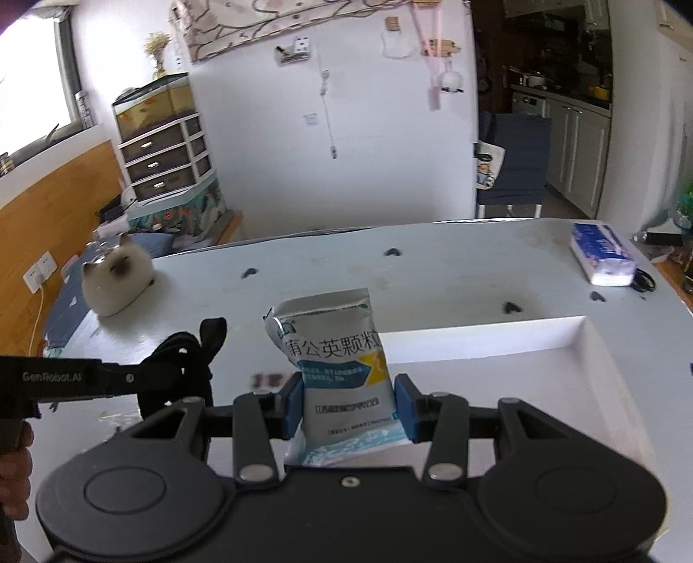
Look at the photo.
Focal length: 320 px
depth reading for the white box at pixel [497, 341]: 0.34 m
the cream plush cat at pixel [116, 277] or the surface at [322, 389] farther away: the cream plush cat at pixel [116, 277]
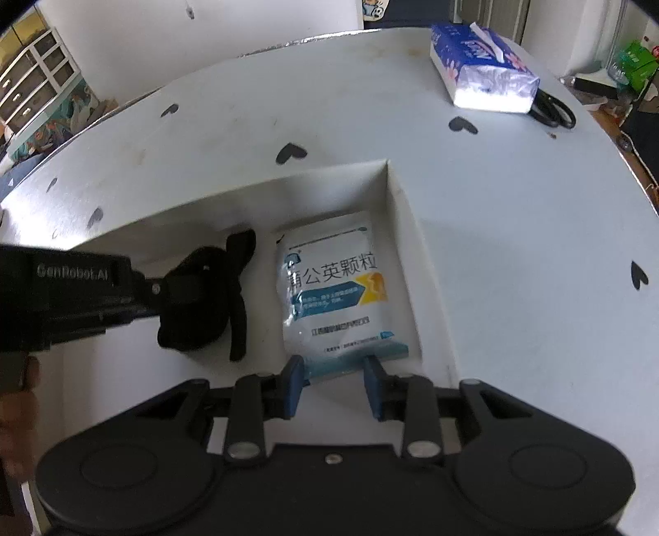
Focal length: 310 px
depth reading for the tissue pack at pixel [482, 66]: 0.20 m
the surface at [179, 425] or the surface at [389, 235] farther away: the surface at [389, 235]
